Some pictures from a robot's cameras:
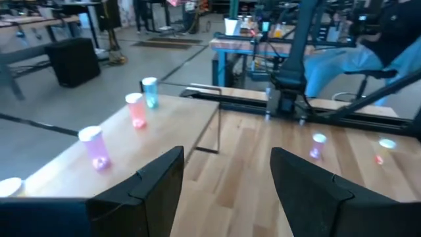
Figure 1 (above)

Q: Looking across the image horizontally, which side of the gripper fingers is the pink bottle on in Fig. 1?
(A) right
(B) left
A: (B) left
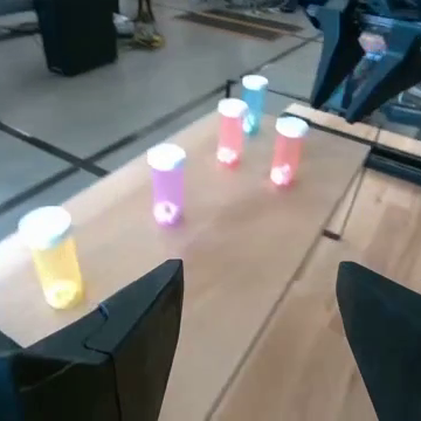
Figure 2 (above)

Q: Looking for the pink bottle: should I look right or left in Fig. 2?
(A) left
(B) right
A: (B) right
